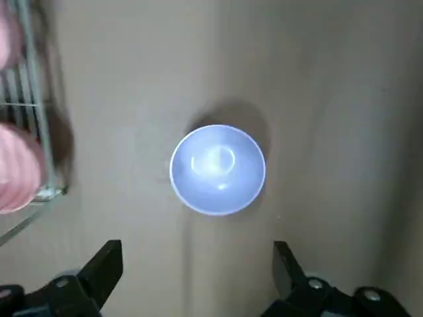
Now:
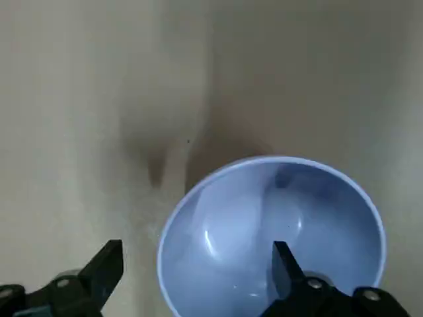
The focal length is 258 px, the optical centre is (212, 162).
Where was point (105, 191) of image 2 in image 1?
[143, 144]
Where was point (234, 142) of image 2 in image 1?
[205, 121]
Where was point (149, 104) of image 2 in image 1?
[165, 102]
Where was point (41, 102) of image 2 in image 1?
[115, 101]
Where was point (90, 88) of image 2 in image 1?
[138, 94]
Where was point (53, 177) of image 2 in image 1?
[119, 136]
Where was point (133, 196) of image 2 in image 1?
[157, 146]
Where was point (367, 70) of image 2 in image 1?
[267, 87]
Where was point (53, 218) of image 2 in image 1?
[117, 157]
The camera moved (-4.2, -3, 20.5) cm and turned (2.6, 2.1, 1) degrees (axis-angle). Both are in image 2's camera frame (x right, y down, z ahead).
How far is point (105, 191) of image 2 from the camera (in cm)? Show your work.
In image 1: (143, 144)
Lens distortion: small
Corrected for the turn = (143, 144) rotated by (-2.6, -2.1, -1) degrees = (133, 157)
Disparity in y = 157 - 191 = -34 px
Pixels from centre = 157 - 162 = -5 px
Depth = (focal length * move down - pixels from centre * move ahead) / disparity = (258 * (-3) - (-5) * 20.5) / (-34) = (-774 - (-102.5)) / (-34) = -671.5 / (-34) = 19.8 cm
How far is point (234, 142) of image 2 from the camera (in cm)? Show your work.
In image 1: (205, 121)
Lens distortion: small
Corrected for the turn = (205, 121) rotated by (-2.6, -2.1, -1) degrees = (195, 133)
Disparity in x = 195 - 234 = -39 px
Pixels from centre = 195 - 212 = -17 px
Depth = (focal length * move right - pixels from centre * move ahead) / disparity = (258 * (-4.2) - (-17) * 20.5) / (-39) = (-1083.6 - (-348.5)) / (-39) = -735.1 / (-39) = 18.8 cm
